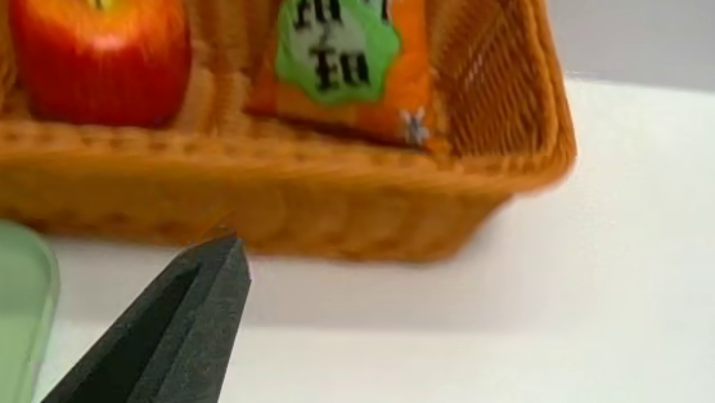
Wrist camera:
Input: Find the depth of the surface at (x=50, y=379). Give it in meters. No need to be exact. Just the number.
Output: 0.35
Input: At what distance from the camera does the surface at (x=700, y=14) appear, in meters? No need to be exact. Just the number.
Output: 0.51
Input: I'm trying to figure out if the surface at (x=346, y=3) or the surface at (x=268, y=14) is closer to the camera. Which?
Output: surface at (x=346, y=3)
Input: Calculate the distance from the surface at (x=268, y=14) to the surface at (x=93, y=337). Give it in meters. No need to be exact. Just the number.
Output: 0.21
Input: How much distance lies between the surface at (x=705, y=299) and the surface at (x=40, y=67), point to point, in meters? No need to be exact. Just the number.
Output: 0.33
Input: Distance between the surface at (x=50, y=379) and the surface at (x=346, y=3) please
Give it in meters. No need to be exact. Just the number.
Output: 0.20
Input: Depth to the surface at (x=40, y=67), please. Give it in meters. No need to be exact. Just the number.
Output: 0.39
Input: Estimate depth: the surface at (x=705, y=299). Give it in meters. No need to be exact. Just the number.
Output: 0.41
